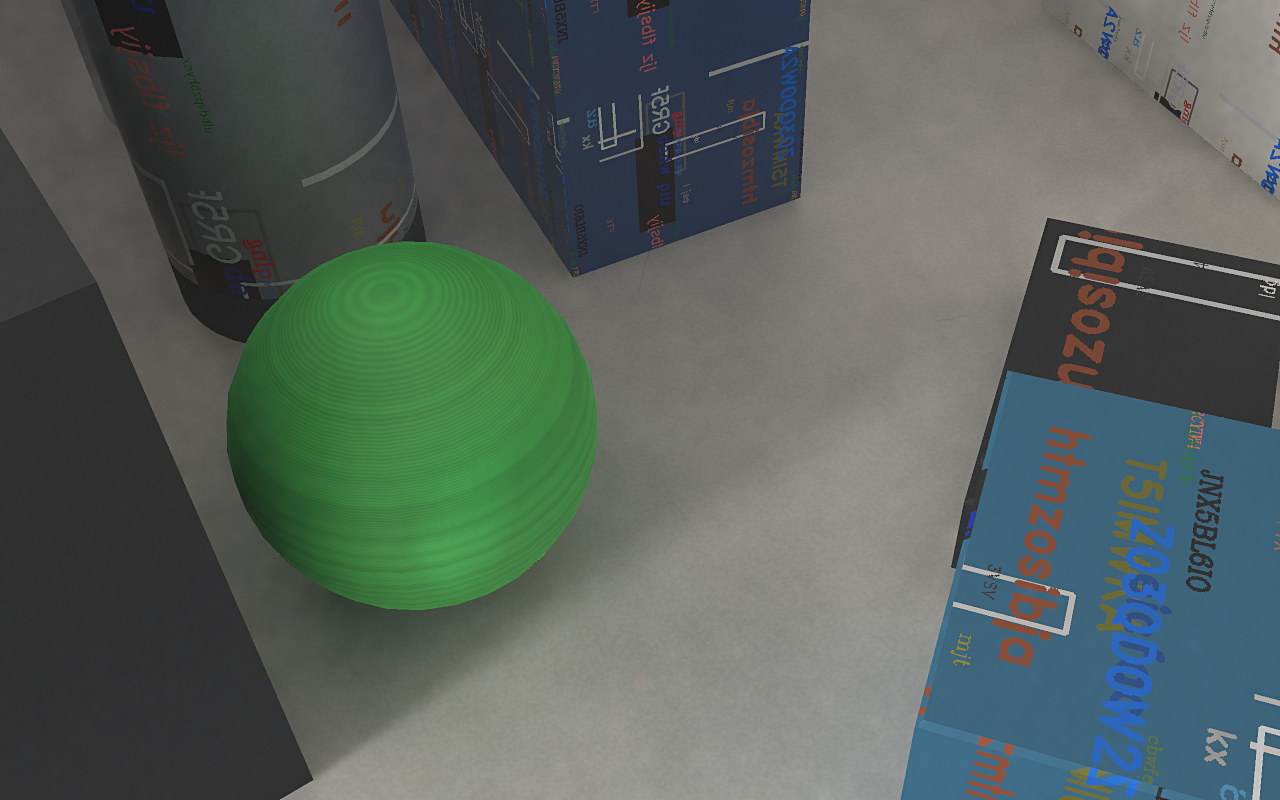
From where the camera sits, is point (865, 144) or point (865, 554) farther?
point (865, 144)

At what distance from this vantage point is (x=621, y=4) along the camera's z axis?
0.292 m

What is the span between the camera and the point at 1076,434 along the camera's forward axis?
0.206 metres

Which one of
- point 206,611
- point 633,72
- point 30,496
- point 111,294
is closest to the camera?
point 30,496

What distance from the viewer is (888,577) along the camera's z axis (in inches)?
11.01

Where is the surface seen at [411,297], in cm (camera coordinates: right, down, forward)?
(-3.8, -1.7, 24.1)

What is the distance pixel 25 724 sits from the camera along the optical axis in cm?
20.5

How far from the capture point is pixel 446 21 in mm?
365

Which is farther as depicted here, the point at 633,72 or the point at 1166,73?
the point at 1166,73

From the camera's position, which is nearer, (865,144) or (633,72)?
(633,72)

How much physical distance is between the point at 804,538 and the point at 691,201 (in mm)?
92

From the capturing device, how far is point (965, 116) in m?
0.374

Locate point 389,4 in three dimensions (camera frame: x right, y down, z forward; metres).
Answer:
(-0.072, -0.114, 0.421)

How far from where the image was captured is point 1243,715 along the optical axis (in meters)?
0.176

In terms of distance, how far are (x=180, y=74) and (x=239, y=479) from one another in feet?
0.264

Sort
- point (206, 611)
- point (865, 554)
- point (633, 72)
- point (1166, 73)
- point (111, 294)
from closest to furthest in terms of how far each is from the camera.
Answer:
point (206, 611) < point (865, 554) < point (633, 72) < point (111, 294) < point (1166, 73)

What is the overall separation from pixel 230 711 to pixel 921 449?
147mm

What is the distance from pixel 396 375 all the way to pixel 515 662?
2.60 inches

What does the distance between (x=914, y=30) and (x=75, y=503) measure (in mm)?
286

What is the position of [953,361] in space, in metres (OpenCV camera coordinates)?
(0.068, -0.008, 0.317)

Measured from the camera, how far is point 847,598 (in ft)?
0.908

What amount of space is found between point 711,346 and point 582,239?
3.9 centimetres

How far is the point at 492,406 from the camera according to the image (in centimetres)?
23.8
